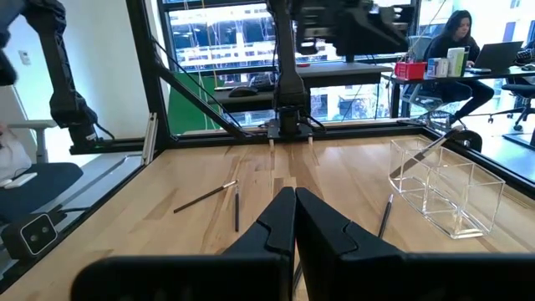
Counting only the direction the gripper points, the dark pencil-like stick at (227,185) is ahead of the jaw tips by 0.384 meters.
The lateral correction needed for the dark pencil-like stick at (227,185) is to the left.
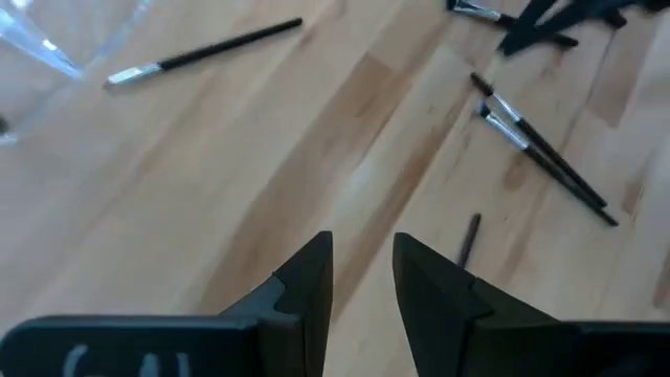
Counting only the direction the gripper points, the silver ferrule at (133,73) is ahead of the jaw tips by 0.130 meters.
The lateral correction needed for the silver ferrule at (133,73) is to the left.
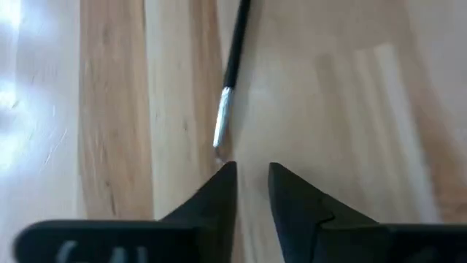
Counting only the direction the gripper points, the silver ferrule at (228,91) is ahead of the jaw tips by 0.031 meters.
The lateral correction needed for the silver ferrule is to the left.
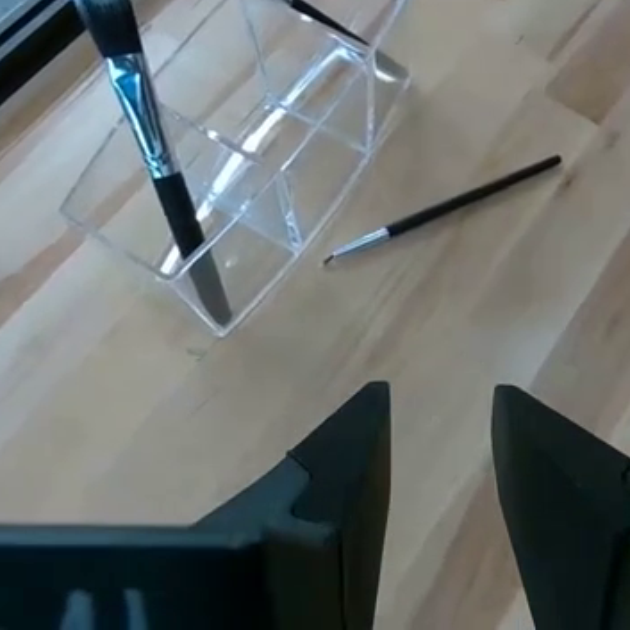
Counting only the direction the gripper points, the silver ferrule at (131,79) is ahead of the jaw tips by 0.131 meters.
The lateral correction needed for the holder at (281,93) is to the left.
